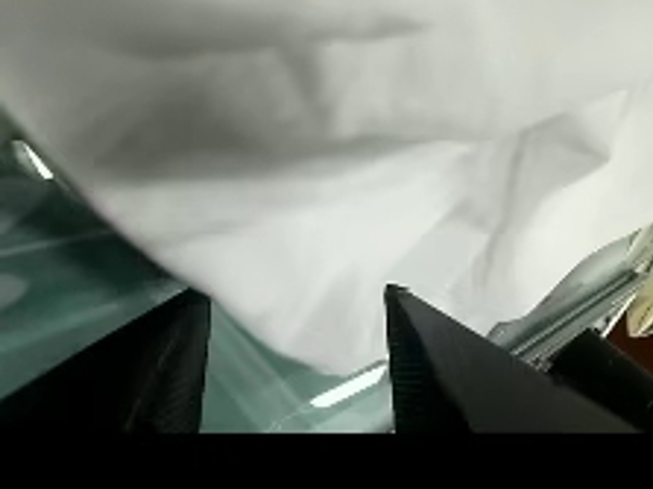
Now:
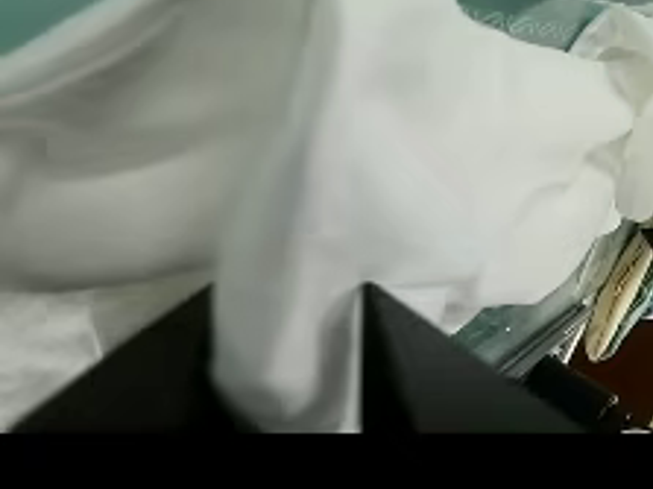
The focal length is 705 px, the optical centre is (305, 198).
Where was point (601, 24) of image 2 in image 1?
out of view
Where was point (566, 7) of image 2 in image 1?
out of view
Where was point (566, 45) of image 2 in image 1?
out of view
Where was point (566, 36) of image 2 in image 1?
out of view
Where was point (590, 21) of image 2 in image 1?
out of view
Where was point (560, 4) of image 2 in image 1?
out of view
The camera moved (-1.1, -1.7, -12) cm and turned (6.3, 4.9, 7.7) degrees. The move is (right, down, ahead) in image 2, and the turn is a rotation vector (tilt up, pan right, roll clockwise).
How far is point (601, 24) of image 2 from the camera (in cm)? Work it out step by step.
Same point in image 1: out of view, so can't triangulate
Depth ≈ 40.3 cm
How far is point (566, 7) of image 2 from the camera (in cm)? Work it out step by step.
Same point in image 1: out of view, so can't triangulate
Depth ≈ 37.2 cm
